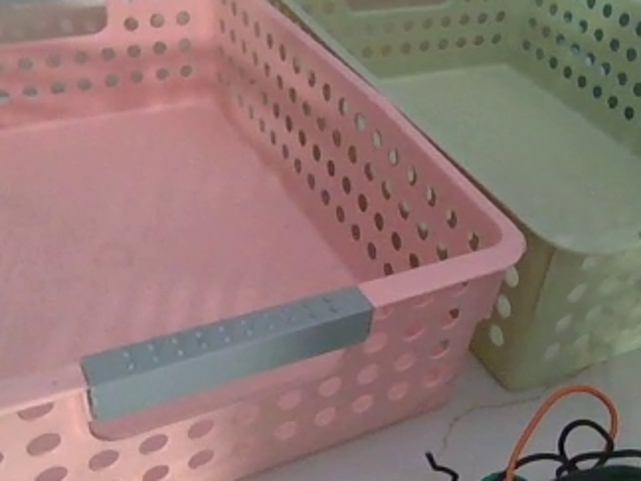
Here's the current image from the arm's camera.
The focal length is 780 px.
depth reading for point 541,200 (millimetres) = 418
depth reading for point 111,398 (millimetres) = 193
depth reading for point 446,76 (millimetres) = 535
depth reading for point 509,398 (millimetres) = 305
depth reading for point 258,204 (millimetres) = 394
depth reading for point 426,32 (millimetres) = 518
